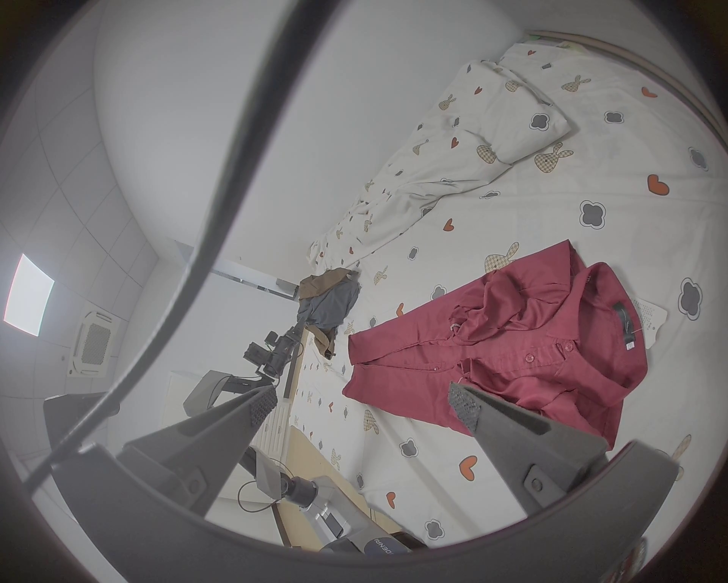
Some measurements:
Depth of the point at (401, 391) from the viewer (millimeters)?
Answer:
408 mm
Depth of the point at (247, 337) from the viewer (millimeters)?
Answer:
3079 mm
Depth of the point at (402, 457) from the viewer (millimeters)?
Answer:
349 mm
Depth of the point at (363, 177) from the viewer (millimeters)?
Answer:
1086 mm
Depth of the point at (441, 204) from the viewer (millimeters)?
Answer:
537 mm
